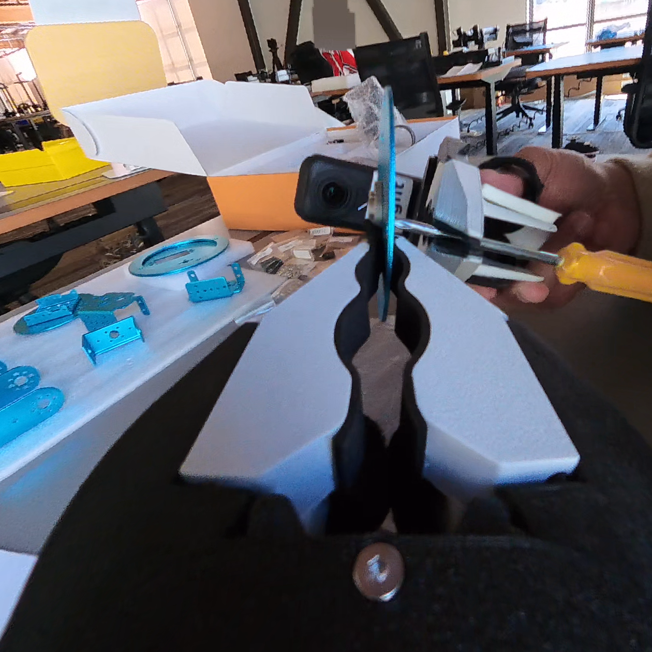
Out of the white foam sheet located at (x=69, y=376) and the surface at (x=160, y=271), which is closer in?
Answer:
The white foam sheet located at (x=69, y=376) is closest.
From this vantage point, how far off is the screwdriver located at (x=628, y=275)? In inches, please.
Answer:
About 5.9 in.
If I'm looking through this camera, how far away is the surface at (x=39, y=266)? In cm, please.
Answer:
Roughly 184.9 cm from the viewpoint.
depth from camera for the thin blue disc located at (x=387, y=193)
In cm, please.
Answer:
Maybe 11.4 cm.
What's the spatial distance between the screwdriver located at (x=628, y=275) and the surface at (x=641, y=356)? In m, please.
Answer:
Somewhere around 0.149 m.
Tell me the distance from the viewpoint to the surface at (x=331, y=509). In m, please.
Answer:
Estimated at 0.233 m.
